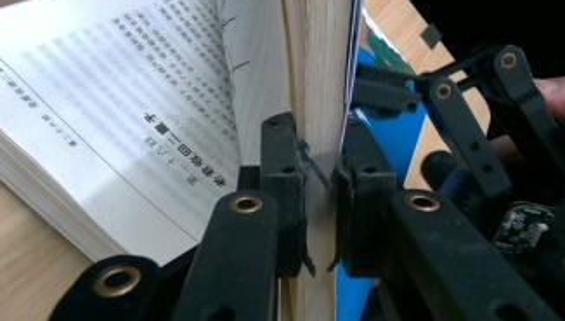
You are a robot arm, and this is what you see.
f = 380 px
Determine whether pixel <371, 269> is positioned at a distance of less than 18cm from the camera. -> yes
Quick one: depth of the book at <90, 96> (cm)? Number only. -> 16.3
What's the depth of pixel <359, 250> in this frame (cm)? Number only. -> 8.6
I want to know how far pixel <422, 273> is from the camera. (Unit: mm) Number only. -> 62
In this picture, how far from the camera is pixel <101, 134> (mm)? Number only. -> 159
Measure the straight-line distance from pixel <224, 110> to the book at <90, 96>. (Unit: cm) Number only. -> 6.4
